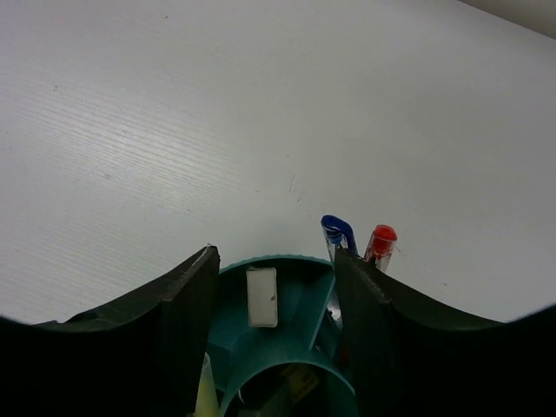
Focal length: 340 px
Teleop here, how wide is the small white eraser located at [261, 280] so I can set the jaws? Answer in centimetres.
1.5

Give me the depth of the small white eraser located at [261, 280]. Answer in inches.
6.9

